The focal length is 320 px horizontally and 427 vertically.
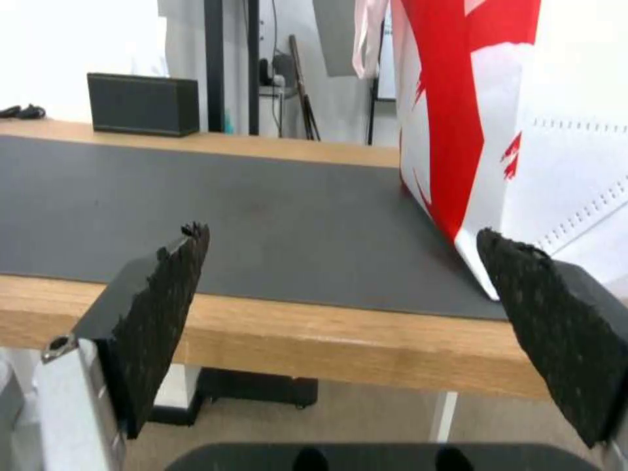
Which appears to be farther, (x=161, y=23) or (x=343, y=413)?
(x=343, y=413)

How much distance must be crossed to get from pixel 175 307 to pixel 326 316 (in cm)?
11.8

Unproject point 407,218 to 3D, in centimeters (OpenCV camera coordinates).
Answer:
(10.6, -1.5, 36.5)

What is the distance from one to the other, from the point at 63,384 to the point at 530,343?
120 mm

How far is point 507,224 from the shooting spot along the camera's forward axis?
21.6 cm

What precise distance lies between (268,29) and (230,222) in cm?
249.5

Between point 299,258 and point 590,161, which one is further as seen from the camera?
point 299,258

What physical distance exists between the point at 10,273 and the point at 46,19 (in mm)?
823

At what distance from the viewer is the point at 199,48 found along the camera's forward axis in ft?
3.26

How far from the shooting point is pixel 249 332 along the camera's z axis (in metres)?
0.19

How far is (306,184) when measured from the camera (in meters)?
0.47

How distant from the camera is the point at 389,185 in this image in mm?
485

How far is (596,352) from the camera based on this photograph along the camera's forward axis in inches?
2.93

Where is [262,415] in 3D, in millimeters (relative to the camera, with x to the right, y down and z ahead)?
(-194, 493, 1159)

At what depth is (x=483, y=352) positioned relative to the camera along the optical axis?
187 millimetres

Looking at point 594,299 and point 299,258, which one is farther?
point 299,258

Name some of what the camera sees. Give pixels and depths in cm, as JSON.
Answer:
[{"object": "dark mat", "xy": [248, 210], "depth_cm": 36.1}, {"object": "takeout bag", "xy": [471, 124], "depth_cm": 23.3}]

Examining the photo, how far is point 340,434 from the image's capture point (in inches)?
44.43
